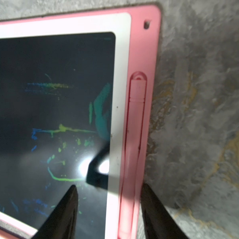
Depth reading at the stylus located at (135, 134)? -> approximately 8.9cm
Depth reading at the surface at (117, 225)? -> approximately 10.7cm
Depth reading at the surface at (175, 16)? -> approximately 7.4cm
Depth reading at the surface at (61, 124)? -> approximately 10.1cm
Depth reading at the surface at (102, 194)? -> approximately 10.5cm
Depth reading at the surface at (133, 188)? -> approximately 9.7cm
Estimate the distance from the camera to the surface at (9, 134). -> approximately 11.5cm
